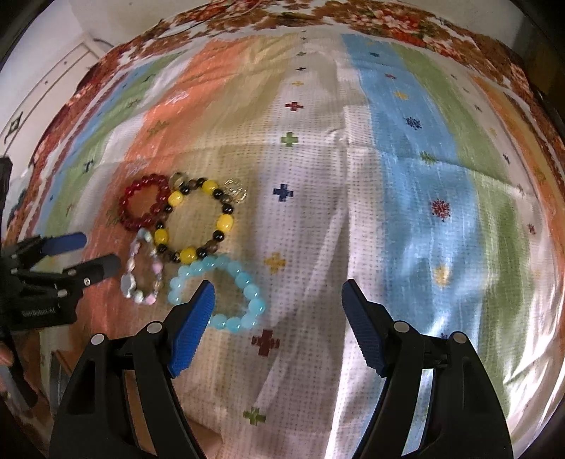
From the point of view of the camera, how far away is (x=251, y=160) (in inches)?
7.58

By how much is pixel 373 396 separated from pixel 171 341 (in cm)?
13.7

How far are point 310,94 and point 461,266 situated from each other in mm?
245

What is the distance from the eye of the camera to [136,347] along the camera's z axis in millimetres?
58

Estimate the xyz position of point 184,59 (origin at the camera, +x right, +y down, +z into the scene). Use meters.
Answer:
(-0.215, -0.382, 0.331)

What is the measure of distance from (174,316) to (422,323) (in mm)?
163

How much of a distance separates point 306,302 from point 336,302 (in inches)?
0.82

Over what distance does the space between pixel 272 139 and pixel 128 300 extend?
207 mm

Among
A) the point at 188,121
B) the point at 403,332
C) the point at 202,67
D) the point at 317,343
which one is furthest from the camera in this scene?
the point at 202,67

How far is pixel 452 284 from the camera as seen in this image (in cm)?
13.6

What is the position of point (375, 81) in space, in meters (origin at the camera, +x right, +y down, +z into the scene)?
(0.133, -0.212, 0.233)

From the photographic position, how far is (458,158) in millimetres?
177

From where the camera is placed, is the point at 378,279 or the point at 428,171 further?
the point at 428,171

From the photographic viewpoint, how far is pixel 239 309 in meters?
0.148

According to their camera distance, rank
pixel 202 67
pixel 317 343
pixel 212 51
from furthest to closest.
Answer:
pixel 212 51 → pixel 202 67 → pixel 317 343

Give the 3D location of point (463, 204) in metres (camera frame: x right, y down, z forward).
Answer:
(0.180, -0.027, 0.158)

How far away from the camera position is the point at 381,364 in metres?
0.062

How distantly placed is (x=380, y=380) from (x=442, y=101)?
36.7cm

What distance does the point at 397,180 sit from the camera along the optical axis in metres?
0.171

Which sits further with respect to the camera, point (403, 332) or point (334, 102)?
point (334, 102)

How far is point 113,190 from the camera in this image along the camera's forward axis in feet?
0.690

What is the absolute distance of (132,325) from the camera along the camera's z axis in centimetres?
14.7

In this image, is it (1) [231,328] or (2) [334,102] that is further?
(2) [334,102]
